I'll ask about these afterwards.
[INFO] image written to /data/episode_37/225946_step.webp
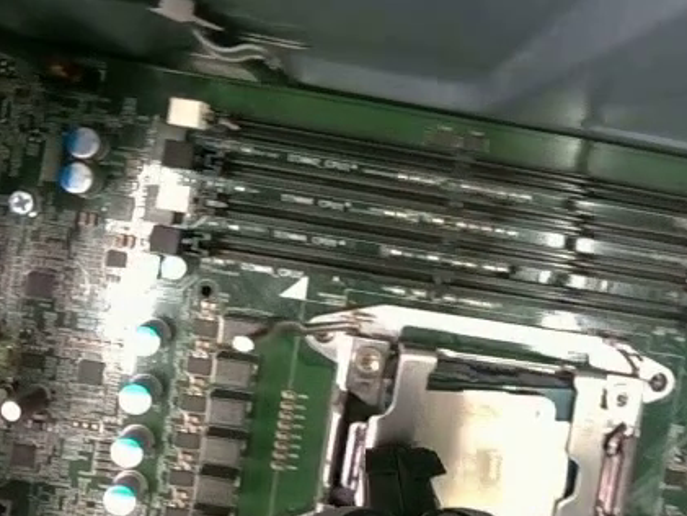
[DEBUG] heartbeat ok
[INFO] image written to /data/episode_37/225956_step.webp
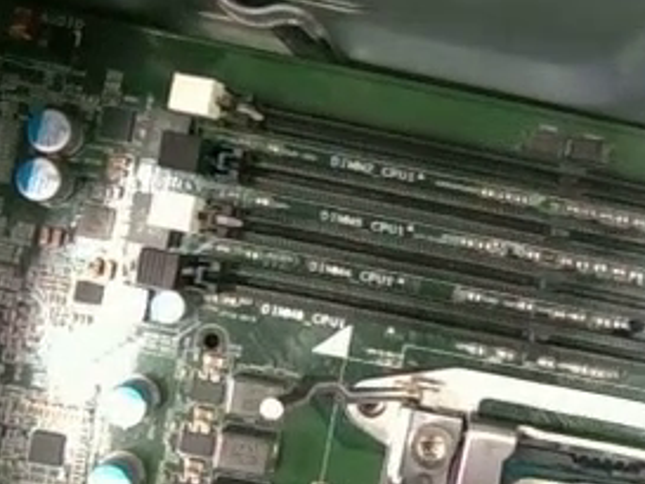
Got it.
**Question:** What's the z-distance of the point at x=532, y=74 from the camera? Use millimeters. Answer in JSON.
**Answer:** {"result_mm": 173}

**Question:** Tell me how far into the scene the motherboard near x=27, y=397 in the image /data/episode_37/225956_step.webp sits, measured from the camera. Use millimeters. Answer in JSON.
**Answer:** {"result_mm": 184}

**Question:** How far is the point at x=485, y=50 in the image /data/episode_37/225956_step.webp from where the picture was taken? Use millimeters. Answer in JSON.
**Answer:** {"result_mm": 167}

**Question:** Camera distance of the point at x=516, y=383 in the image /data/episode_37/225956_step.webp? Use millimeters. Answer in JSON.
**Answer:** {"result_mm": 179}

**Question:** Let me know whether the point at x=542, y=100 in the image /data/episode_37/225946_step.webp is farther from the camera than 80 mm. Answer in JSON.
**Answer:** {"result": true}

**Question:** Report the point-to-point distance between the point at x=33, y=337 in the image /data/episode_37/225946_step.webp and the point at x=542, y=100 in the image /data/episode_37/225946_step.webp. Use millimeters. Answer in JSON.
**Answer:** {"result_mm": 142}

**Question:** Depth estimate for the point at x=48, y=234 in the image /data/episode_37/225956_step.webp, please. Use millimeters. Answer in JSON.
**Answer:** {"result_mm": 182}

